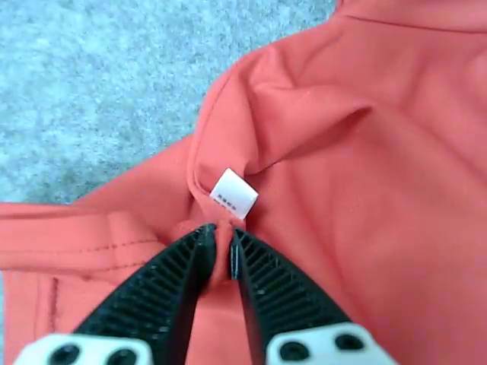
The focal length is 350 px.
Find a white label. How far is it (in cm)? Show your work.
Position in the image: (233, 195)
Edges: (225, 207), (245, 181)
Size in pixels = √((245 − 225)² + (207 − 181)²) = 33 px
True size ≈ 1.3 cm
Distance = focal length × true size / size in pixels = 350 × 1.3 / 33 = 13.8 cm
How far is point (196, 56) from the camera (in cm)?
13.9
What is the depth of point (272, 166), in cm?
13.9
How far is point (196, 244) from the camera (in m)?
0.117
